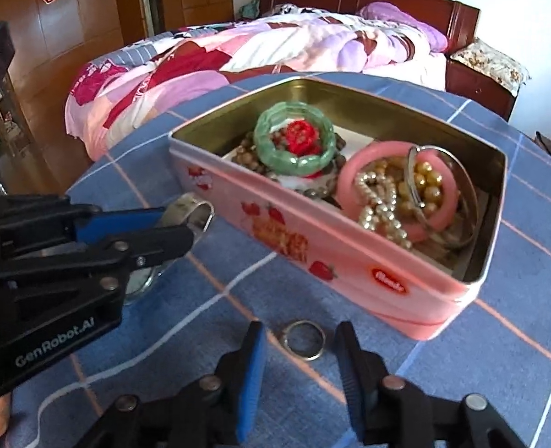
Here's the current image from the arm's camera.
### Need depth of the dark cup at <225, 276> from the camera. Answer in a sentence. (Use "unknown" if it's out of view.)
unknown

### Give a pixel on the open tin, and its distance along the optical axis in cm. (Use "unknown" if it's out of view.)
<304, 232>, 12.4cm

### How far is the surface at <117, 172> from me, looking through this camera? Answer in a sentence.
The surface at <117, 172> lies at roughly 21.6cm from the camera.

### Between the surface at <324, 75> and the surface at <343, 142>, how far is it? Answer in a sentence.
Going straight from the surface at <343, 142> to the surface at <324, 75> covers 18.8cm.

